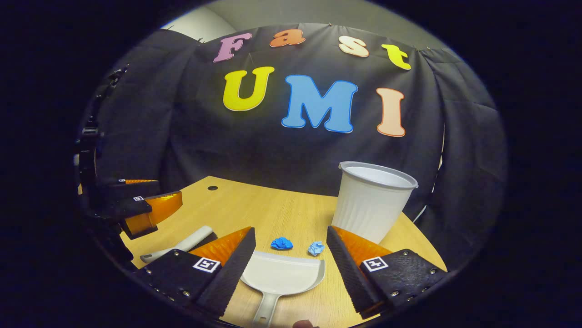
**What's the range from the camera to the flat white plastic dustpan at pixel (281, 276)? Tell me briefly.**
That's 0.242 meters.

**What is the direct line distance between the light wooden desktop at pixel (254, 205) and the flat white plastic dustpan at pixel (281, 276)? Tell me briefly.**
Looks like 0.360 meters.

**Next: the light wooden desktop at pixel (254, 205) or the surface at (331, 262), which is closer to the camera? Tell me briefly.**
The surface at (331, 262) is nearer.

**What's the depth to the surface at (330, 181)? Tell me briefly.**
I'd estimate 0.668 meters.

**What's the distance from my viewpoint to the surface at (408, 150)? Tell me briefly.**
Estimated at 0.551 meters.

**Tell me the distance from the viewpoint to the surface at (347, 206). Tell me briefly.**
It's 0.328 meters away.

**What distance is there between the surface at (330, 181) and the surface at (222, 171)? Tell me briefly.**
Estimated: 0.577 meters.

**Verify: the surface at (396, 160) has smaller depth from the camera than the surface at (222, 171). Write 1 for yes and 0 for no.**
1

